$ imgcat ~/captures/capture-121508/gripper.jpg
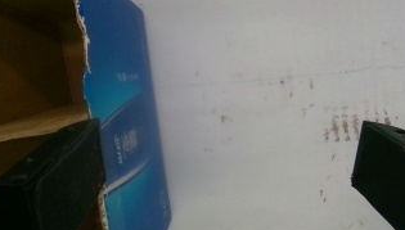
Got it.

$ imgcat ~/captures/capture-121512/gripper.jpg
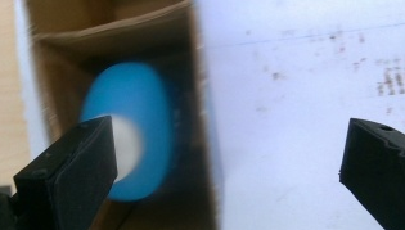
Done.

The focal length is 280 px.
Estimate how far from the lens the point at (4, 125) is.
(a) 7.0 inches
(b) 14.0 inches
b
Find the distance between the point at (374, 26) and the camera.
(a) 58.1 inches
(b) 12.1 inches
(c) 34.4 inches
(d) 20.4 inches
b
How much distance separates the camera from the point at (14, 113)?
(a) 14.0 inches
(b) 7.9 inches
a
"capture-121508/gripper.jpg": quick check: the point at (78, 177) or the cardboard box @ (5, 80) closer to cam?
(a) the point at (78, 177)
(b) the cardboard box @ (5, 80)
a
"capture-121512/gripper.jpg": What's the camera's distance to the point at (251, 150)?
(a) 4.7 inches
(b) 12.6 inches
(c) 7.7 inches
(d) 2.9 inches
b
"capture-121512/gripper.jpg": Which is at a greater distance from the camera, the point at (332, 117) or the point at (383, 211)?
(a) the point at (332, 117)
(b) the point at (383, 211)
a
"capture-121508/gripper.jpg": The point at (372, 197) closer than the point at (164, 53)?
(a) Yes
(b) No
a
